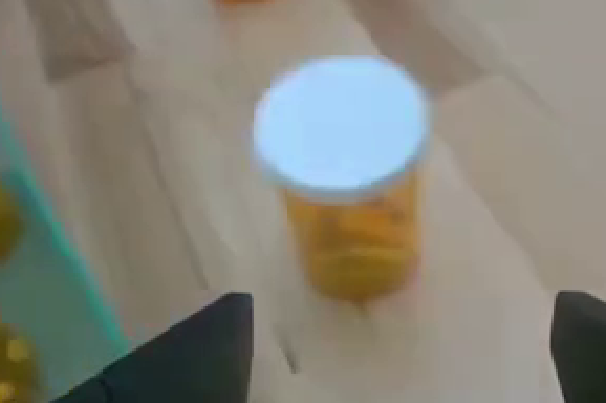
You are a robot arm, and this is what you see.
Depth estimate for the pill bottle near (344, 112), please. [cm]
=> About 17.4 cm
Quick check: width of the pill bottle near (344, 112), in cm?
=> About 3.7 cm
